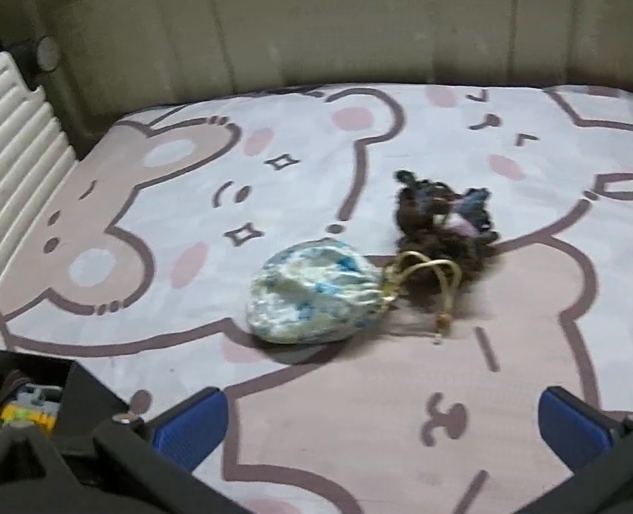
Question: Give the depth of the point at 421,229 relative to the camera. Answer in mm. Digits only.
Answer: 318

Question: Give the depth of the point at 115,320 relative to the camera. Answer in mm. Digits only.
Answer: 385

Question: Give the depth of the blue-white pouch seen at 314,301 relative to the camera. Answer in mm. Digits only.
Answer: 315

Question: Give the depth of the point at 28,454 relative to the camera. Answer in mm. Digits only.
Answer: 75

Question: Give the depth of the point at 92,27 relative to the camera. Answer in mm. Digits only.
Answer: 554

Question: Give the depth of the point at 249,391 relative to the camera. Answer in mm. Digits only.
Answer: 315

